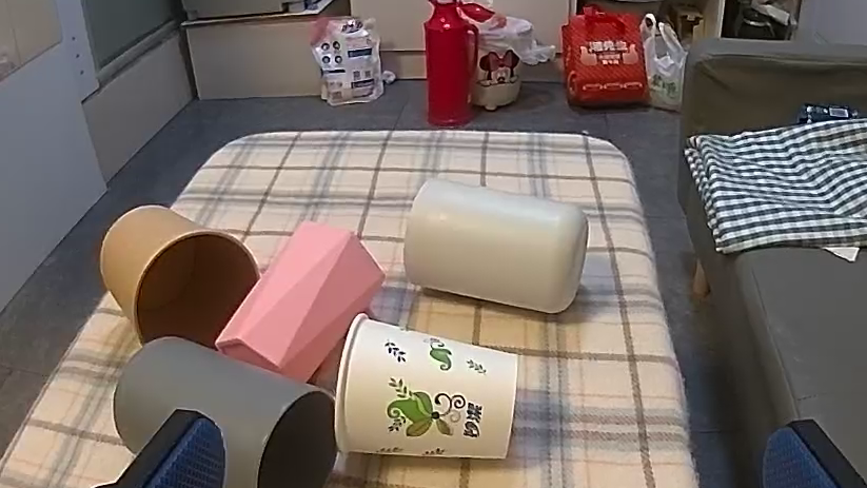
Q: Seen from the camera, in which direction would pushing the pink hexagonal cup at column 324, row 277 sideways never bring it nearer to the brown paper cup at column 178, row 277: left or right?
A: right
Q: To give the pink hexagonal cup at column 324, row 277 more sideways clearance from the brown paper cup at column 178, row 277, which way should the pink hexagonal cup at column 324, row 277 be slid in the image, left or right?
A: right
